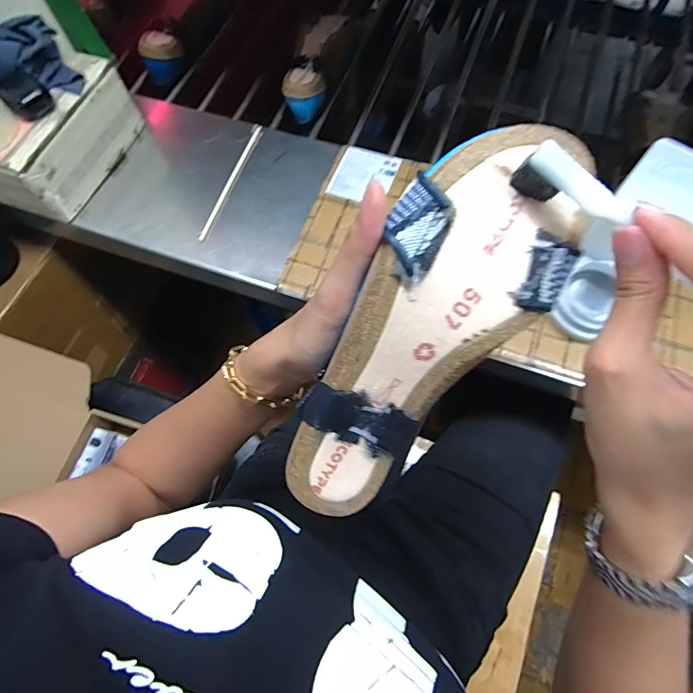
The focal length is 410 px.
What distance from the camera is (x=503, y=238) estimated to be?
0.618 ft

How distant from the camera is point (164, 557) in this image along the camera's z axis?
206 mm

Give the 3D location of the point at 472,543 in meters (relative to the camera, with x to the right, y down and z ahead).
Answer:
(0.145, 0.228, 0.475)

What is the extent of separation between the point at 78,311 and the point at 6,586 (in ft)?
2.183

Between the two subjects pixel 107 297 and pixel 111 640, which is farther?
pixel 107 297

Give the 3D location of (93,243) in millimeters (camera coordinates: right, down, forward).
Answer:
(-373, -151, 608)

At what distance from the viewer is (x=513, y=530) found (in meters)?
0.499

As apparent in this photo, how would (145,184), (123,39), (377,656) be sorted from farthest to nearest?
(123,39) > (145,184) > (377,656)

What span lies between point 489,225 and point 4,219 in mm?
747

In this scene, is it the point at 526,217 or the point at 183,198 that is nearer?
the point at 526,217

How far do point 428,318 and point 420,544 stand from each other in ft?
1.073

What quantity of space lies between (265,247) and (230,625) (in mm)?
416

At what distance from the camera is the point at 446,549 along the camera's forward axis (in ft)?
1.482

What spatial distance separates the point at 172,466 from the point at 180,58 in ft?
2.290

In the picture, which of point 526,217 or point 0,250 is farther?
point 0,250

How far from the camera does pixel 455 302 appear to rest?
0.627 feet

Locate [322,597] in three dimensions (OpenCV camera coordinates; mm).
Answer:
(-13, 135, 221)

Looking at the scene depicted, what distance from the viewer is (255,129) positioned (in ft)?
1.909

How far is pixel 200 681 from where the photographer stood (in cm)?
16.9

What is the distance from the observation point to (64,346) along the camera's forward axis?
2.340ft

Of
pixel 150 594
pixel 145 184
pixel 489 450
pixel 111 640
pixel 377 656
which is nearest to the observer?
pixel 111 640

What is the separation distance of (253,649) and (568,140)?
27.7 cm

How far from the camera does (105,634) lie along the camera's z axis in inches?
6.51
